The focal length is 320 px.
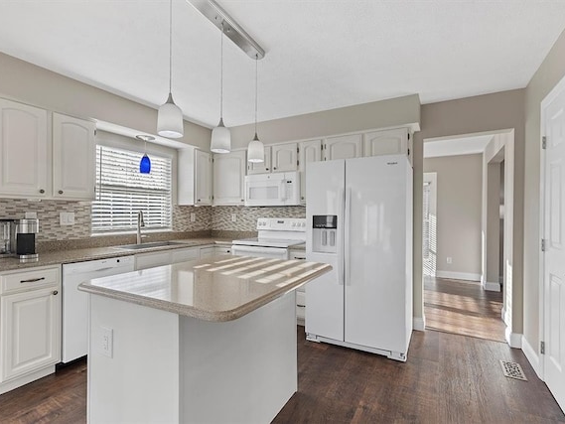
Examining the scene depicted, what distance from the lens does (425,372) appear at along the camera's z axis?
262cm

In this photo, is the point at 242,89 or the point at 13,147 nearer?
the point at 13,147

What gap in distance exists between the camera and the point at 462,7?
6.37 ft

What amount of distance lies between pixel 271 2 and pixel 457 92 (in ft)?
7.57

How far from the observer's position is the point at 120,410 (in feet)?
4.77

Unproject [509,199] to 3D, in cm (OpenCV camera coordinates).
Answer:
(246, -14, 352)

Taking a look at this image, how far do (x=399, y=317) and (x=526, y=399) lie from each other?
950 mm

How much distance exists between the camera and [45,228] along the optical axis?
2.86 m

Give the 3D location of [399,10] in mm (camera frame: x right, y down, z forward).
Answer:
(710, -1226, 1946)

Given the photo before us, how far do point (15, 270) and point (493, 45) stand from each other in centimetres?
382

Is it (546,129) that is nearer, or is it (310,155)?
(546,129)

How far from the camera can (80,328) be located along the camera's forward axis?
2573 millimetres

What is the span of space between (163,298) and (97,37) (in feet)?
6.57

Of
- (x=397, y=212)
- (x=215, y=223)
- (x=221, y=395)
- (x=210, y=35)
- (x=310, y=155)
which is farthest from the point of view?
(x=215, y=223)

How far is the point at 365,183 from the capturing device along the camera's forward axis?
2948 mm

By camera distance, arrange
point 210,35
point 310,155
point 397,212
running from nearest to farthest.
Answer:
point 210,35
point 397,212
point 310,155

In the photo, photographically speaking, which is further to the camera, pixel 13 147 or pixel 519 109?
pixel 519 109

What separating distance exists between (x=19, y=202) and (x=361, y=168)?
120 inches

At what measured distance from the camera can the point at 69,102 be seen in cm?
278

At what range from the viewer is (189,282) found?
155 cm

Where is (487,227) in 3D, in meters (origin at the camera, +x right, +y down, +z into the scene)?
(3.45, 0.27, 5.47)

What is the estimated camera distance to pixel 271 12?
1945 mm

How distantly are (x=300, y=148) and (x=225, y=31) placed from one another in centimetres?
204
